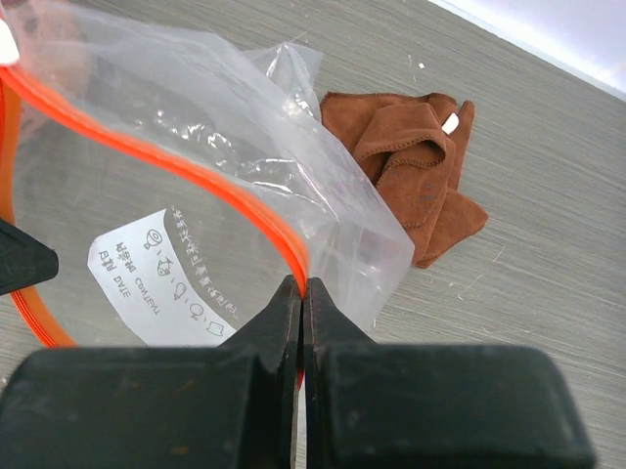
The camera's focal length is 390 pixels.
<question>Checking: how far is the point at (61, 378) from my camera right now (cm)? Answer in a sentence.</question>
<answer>The camera is 3.3 cm from the point at (61, 378).</answer>
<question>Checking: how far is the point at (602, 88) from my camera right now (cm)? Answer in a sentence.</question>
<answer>The camera is 58.6 cm from the point at (602, 88).</answer>
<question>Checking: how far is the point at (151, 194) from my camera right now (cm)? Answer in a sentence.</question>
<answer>The camera is 37.1 cm from the point at (151, 194).</answer>
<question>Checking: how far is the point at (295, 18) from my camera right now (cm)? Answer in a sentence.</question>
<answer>The camera is 45.8 cm from the point at (295, 18).</answer>
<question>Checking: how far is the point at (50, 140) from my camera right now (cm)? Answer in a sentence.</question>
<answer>The camera is 35.5 cm from the point at (50, 140).</answer>
